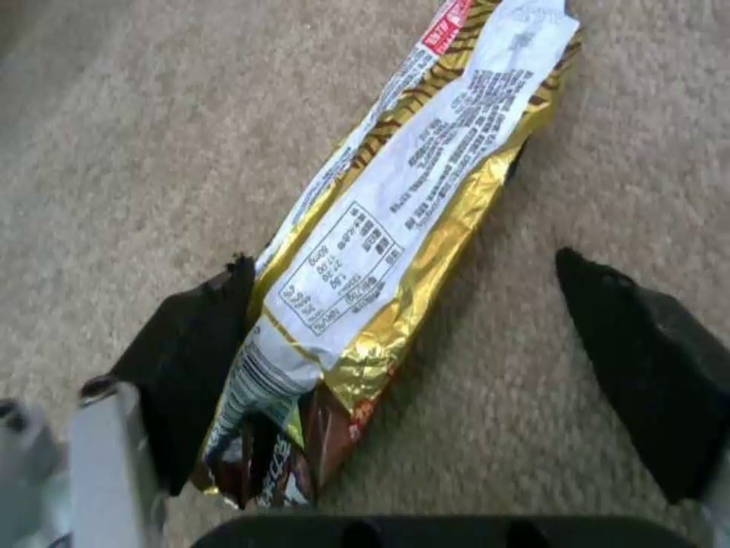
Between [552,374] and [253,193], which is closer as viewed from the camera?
[552,374]

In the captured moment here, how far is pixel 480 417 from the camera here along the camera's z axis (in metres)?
0.115

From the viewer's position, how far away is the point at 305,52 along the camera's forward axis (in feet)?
0.627

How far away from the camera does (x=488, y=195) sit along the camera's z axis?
117 mm

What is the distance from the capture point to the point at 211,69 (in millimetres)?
207

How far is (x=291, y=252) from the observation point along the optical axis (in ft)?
0.421

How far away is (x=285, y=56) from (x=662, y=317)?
182 millimetres

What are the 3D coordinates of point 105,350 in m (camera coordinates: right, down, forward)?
(-0.115, 0.025, 0.164)

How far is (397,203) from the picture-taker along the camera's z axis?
0.407 ft

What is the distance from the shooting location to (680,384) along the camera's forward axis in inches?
3.00

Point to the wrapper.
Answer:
[395,228]

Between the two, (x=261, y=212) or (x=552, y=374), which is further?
(x=261, y=212)

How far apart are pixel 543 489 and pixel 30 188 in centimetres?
27.9

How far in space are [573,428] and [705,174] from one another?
0.075 metres

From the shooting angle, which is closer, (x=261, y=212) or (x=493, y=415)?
(x=493, y=415)

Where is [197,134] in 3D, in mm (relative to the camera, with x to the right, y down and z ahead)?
(-88, -56, 194)

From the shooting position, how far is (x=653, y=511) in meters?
0.097

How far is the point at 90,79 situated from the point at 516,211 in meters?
0.258
